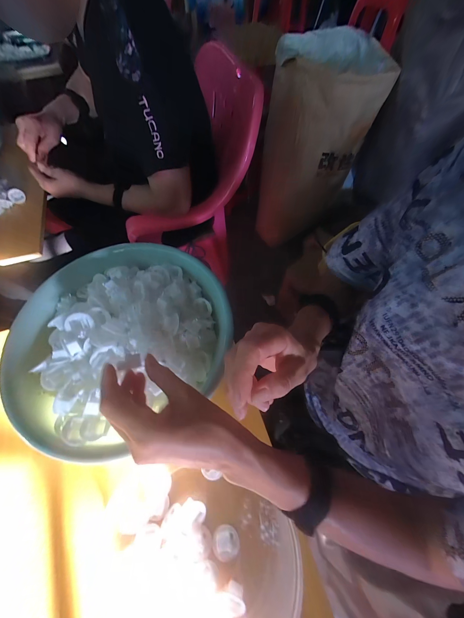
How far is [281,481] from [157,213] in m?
0.58

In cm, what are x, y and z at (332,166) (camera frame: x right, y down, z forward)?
(34.5, -48.8, 78.3)

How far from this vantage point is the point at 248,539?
28.7 centimetres

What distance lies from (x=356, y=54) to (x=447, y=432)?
100.0cm

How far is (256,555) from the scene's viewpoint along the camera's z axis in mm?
280

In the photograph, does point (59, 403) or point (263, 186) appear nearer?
point (59, 403)

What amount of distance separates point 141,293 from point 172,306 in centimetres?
4.7

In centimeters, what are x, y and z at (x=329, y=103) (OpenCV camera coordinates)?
(28.6, -60.2, 67.0)

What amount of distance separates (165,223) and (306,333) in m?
0.48

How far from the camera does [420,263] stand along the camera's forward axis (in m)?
0.21

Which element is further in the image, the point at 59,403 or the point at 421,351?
the point at 59,403

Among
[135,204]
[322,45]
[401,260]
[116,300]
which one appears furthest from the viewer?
[322,45]

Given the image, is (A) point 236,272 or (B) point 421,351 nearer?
(B) point 421,351

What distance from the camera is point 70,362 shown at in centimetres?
28.8

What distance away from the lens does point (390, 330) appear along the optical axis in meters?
0.23

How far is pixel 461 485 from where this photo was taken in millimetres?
180

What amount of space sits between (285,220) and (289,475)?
39.45 inches

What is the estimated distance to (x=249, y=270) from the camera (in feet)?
3.29

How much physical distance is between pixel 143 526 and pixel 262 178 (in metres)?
1.06

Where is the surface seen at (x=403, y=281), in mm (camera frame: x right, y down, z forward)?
(168, -27, 224)

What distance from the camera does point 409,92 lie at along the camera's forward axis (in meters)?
0.66

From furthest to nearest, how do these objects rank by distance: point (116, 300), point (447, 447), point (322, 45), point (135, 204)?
point (322, 45) → point (135, 204) → point (116, 300) → point (447, 447)

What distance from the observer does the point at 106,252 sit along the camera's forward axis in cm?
37.9
